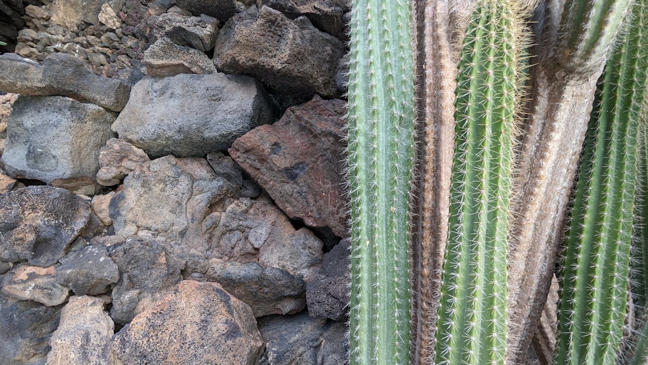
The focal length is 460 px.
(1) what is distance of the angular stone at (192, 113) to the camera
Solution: 99.2 centimetres
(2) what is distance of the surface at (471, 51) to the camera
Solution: 60.9 centimetres
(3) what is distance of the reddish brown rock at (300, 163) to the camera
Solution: 94.9 centimetres
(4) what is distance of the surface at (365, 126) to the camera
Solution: 75.2 centimetres
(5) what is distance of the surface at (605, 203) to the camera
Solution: 66.9 centimetres
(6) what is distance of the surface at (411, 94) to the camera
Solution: 76.1 centimetres
